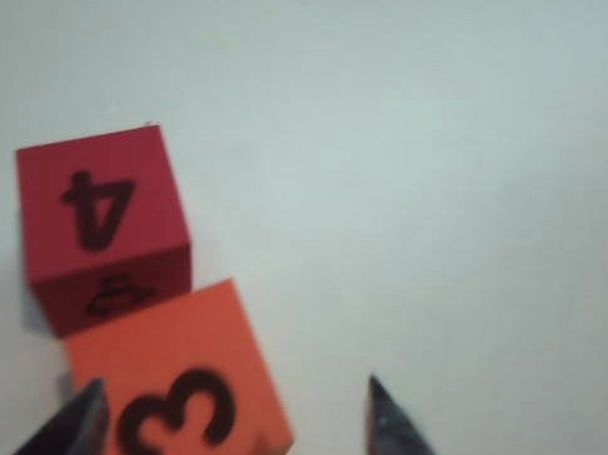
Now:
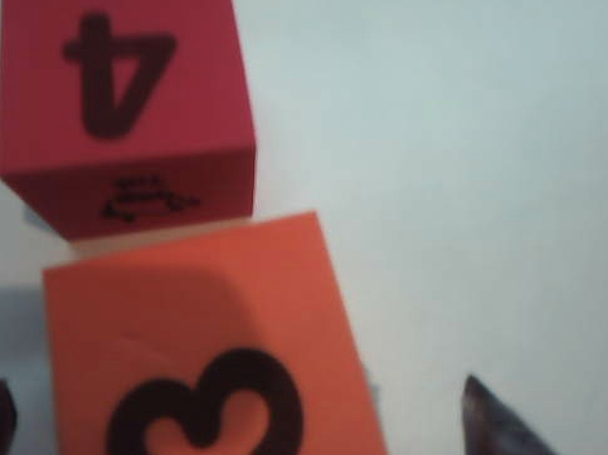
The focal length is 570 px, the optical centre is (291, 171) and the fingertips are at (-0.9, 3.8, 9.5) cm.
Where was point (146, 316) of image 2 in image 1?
[133, 357]
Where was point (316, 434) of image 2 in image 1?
[243, 412]
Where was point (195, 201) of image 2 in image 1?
[152, 290]
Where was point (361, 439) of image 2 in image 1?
[270, 410]
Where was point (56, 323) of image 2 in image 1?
[77, 368]
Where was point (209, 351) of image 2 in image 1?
[174, 372]
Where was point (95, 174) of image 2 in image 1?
[89, 275]
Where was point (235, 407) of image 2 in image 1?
[192, 404]
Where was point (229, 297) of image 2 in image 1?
[183, 337]
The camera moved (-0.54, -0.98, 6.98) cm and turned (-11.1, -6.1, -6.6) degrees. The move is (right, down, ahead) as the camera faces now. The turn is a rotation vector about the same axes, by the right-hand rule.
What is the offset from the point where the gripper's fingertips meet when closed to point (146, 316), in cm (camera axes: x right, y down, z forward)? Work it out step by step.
Match in image 1: (133, 357)
Lens distortion: small
Corrected for the turn = (133, 357) rotated by (11.1, 6.1, 6.6) degrees = (189, 223)
Shift in y = 223 - 316 = -93 px
Pixels from centre = 223 - 171 = 52 px
Depth = (focal length × move down - pixels from centre × move ahead) / shift = (570 × (-0.98) - 52 × 6.98) / (-93) = (-558.6 - 362.96) / (-93) = -921.56 / (-93) = 9.9 cm
Right of the camera = (x - centre x) × depth / focal length = (146 - 291) × 9.9 / 570 = -2.5 cm
Down from the camera = (y - centre y) × depth / focal length = (316 - 171) × 9.9 / 570 = 2.5 cm
Offset = (right, down, depth) - fingertips = (-2.5, 2.5, 9.9) - (-0.9, 3.8, 9.5) = (-1.6, -1.3, 0.4) cm
Would the fingertips close on that exact spot? maybe
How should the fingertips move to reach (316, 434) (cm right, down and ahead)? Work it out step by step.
Match in image 1: (243, 412)
Lens distortion: small
Corrected for the turn = (243, 412) rotated by (11.1, 6.1, 6.6) degrees = (285, 286)
Shift in y = 286 - 434 = -148 px
Pixels from centre = 286 - 171 = 115 px
Depth = (focal length × move down - pixels from centre × move ahead) / shift = (570 × (-0.98) - 115 × 6.98) / (-148) = (-558.6 - 802.7) / (-148) = -1361.3 / (-148) = 9.2 cm
Right of the camera = (x - centre x) × depth / focal length = (316 - 291) × 9.2 / 570 = 0.4 cm
Down from the camera = (y - centre y) × depth / focal length = (434 - 171) × 9.2 / 570 = 4.2 cm
Offset = (right, down, depth) - fingertips = (0.4, 4.2, 9.2) - (-0.9, 3.8, 9.5) = (1.3, 0.4, -0.3) cm
Would the fingertips close on that exact spot? yes
